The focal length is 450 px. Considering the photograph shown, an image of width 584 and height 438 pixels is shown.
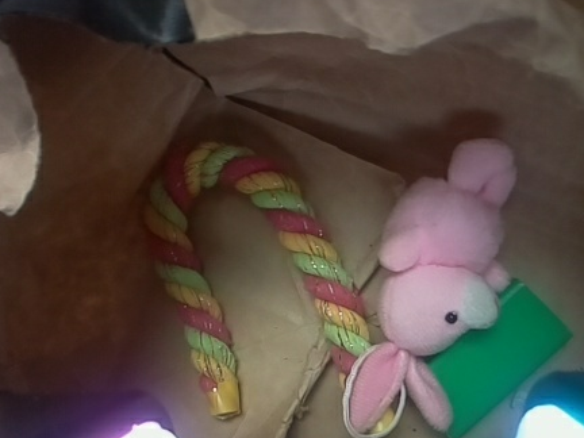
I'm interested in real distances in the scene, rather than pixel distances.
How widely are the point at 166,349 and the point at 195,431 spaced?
0.125ft

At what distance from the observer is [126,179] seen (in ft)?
0.618

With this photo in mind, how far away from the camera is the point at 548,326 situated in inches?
5.38

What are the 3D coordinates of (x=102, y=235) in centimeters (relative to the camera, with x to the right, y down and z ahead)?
(-8.0, 0.7, 19.2)

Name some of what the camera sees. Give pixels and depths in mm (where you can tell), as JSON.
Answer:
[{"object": "green block", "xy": [508, 352], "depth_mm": 137}, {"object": "multicolored rope", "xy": [321, 268]}, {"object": "pink bunny plush", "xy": [441, 281]}]

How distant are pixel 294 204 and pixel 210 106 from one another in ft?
0.208

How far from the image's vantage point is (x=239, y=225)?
0.204 meters

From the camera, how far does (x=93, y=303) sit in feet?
0.629

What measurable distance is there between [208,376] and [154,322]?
0.037m

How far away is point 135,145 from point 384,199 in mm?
101

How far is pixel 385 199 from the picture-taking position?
0.183 meters

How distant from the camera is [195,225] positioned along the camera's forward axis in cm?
20.7

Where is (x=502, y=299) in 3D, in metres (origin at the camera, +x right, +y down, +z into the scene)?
(0.069, 0.026, 0.141)

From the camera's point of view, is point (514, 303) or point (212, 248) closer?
point (514, 303)

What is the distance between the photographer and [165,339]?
0.198 m

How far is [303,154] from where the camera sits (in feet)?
0.652
